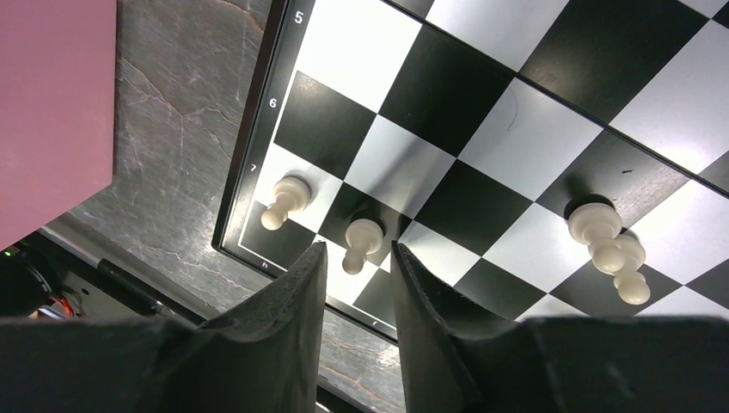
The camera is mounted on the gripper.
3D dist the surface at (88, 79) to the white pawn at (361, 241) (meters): 0.130
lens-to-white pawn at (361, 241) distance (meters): 0.150
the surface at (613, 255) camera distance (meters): 0.109
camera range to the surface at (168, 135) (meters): 0.179
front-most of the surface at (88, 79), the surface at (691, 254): surface at (691, 254)
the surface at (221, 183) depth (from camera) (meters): 0.187
